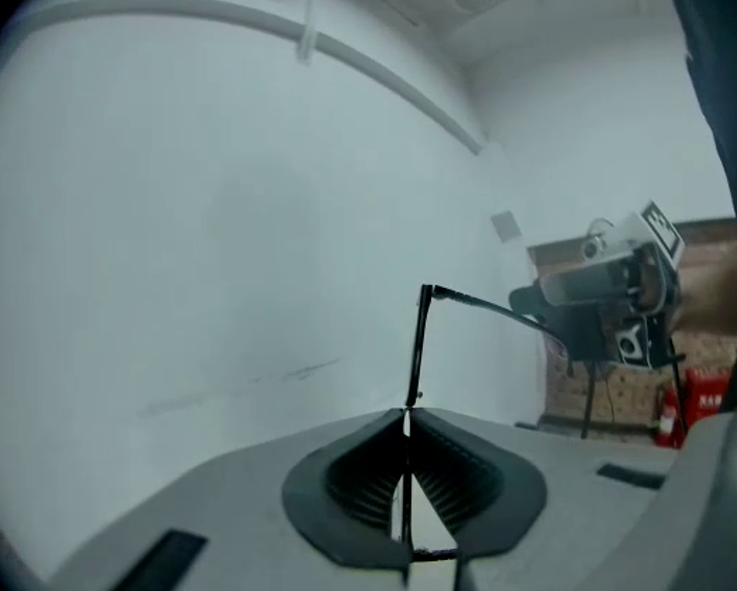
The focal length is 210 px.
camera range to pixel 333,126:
57.2 centimetres.
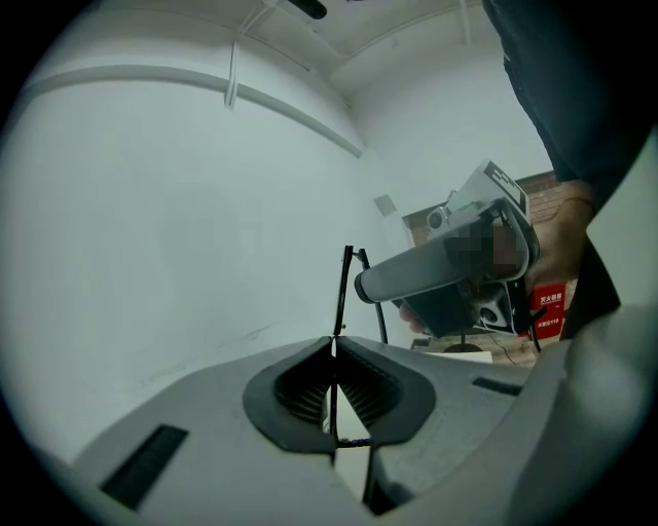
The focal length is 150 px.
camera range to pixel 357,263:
93.7 centimetres.
